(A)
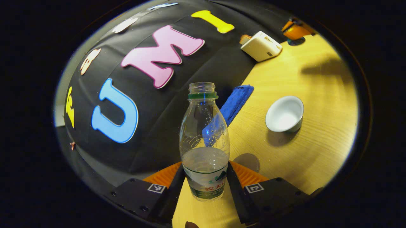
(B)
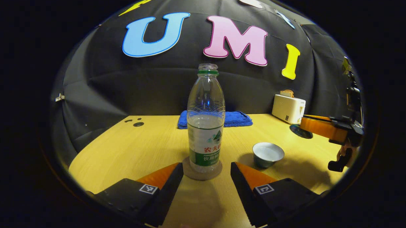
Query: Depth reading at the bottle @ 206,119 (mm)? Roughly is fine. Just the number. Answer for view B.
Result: 150
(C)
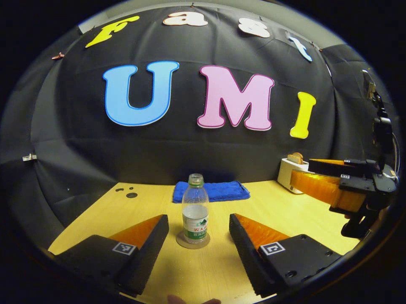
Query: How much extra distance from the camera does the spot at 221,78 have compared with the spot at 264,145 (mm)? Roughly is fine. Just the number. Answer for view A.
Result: 286
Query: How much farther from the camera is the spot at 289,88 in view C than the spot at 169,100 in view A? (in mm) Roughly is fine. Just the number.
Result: 81
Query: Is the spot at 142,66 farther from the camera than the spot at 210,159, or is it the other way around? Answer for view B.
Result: spot at 142,66
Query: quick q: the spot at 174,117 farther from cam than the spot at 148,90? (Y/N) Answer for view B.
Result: Y.
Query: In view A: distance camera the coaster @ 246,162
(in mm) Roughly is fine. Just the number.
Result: 209
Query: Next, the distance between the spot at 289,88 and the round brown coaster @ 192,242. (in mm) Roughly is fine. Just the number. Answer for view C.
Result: 838
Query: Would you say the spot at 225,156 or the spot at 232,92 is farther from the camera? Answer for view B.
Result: spot at 232,92
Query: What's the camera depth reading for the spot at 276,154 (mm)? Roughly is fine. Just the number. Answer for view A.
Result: 158
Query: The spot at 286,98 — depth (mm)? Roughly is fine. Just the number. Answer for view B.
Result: 481
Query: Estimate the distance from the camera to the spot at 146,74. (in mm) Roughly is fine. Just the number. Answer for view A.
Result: 378
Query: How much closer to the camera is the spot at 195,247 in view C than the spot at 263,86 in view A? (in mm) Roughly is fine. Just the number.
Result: 89
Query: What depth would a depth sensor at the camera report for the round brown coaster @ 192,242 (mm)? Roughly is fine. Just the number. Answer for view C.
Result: 282
